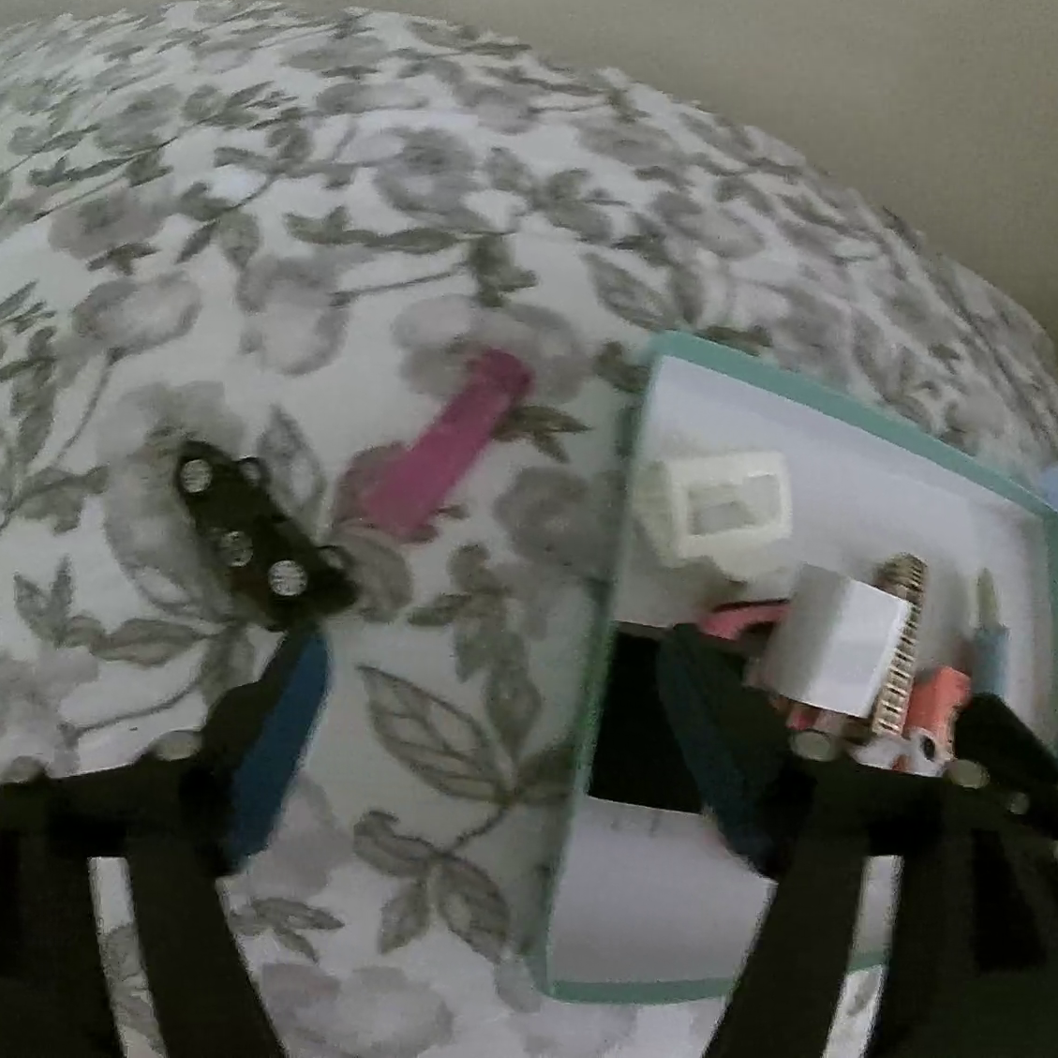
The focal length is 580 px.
**Question:** Compute the depth of the magenta clip in camera coordinates. Measure in millimetres. Digits only.
**Answer:** 200

**Question:** Which of the two, the flowered bedspread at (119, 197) or the black bracket, is further from the camera?
**Answer:** flowered bedspread

**Question:** Please compute the straight-line distance between the black bracket at (264, 539) and the magenta clip at (447, 450). Measure in millimetres. Digits only.
**Answer:** 72

**Question:** How wide does the magenta clip measure? Measure in millimetres. Digits only.
**Answer:** 20

